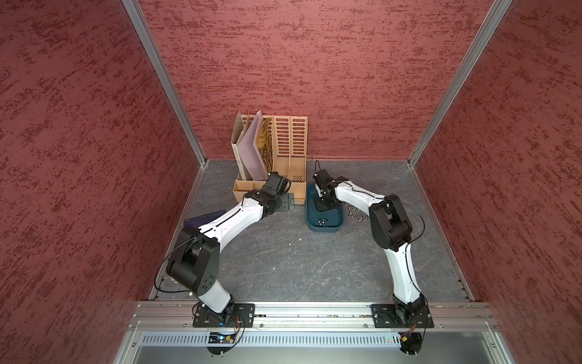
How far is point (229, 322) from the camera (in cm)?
72.4
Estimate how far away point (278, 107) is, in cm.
101.6
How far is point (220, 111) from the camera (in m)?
1.04
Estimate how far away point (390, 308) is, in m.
0.77
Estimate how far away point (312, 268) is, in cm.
86.0
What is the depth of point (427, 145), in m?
1.15
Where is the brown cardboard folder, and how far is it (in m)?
(239, 126), 0.985 m
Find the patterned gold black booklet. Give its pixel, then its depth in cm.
(265, 143), 102.9 cm
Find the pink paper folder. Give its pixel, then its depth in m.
(254, 164), 1.024 m
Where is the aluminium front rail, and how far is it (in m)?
(268, 315), 0.773 m
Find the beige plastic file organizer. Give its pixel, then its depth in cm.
(281, 142), 117.4 cm
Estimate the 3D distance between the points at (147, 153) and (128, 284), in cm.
45.2
